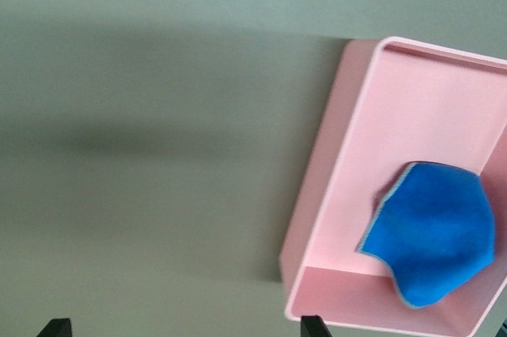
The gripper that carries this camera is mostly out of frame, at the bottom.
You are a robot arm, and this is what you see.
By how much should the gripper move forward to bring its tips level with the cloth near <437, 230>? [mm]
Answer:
~291 mm.
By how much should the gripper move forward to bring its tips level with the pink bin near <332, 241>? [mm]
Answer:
~361 mm.
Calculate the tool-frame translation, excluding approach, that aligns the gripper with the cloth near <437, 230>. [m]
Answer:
Right by 0.280 m and down by 0.033 m.
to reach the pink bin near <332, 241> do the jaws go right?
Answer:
Yes.
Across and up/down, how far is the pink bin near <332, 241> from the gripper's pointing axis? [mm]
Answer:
Right by 176 mm and down by 65 mm.
